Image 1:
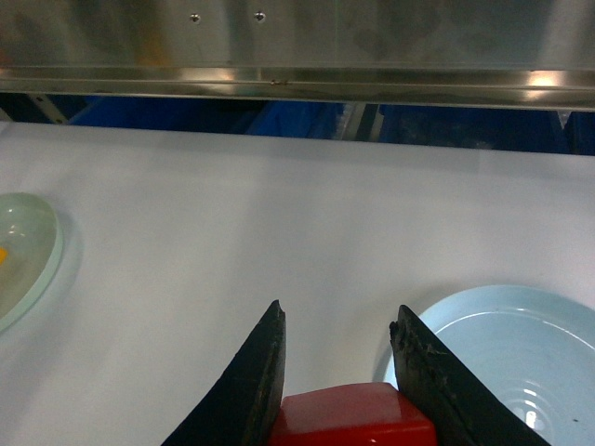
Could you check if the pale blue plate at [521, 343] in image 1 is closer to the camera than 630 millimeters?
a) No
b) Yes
b

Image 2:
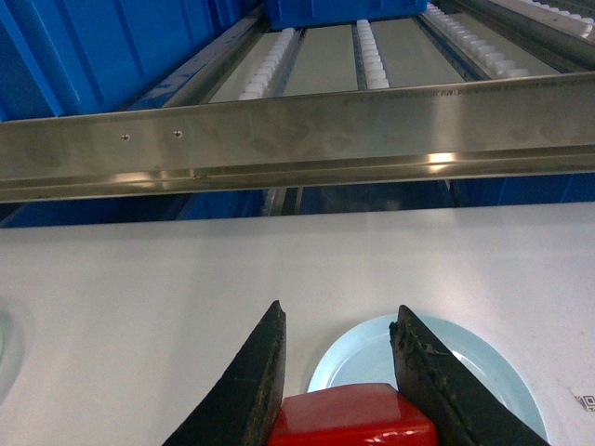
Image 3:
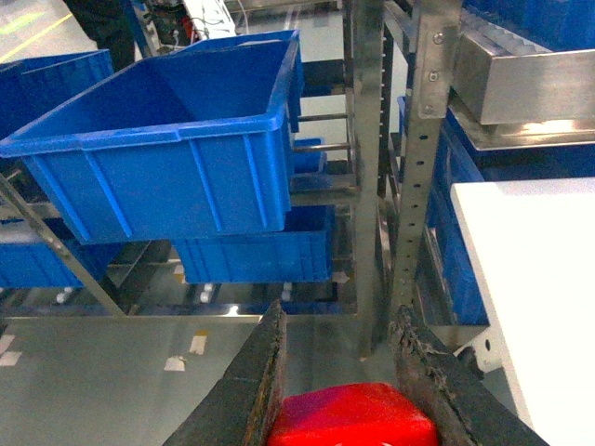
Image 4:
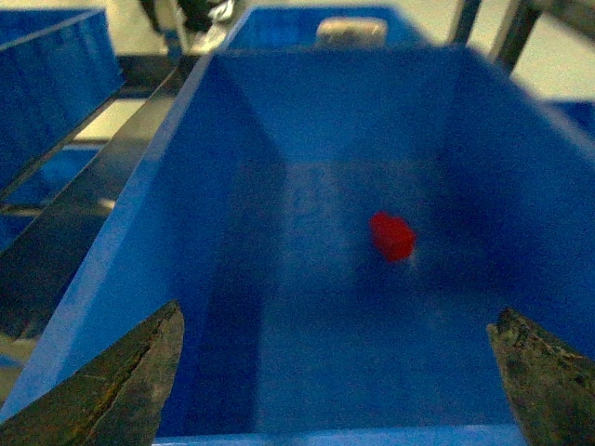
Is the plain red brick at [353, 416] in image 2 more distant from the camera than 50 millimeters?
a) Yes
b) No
a

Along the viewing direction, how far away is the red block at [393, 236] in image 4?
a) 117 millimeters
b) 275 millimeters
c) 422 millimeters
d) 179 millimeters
c

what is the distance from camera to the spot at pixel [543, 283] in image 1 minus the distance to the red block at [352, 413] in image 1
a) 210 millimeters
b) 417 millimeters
a

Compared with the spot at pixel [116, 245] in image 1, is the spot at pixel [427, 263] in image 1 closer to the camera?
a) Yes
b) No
a

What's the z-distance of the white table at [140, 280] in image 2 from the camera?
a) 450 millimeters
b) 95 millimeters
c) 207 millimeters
a

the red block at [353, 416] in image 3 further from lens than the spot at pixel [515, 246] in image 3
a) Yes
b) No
b

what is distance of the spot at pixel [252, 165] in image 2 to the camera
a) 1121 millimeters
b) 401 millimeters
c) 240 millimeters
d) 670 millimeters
b

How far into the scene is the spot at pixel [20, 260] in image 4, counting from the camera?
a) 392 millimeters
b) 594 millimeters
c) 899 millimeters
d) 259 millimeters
a

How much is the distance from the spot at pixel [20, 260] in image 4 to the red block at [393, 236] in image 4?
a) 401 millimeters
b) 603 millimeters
a

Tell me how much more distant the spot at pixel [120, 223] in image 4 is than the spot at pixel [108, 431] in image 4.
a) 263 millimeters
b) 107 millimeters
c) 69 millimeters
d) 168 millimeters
d

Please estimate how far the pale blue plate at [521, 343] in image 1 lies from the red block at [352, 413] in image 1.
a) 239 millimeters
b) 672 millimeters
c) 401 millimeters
a

